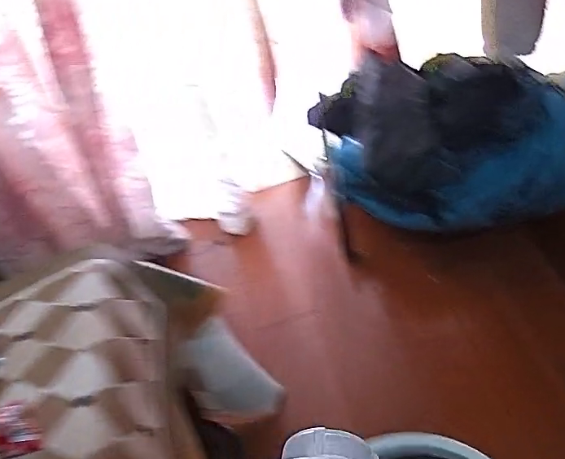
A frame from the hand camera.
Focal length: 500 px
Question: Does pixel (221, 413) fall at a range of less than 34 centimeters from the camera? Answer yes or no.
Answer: no

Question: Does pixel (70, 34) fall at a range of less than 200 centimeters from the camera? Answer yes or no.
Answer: yes

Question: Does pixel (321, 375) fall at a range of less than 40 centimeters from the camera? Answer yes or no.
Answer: no

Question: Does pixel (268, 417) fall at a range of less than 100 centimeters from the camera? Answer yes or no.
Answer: yes

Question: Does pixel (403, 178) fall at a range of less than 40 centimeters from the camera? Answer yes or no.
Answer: no

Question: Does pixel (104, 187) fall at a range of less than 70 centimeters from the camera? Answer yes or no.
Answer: no

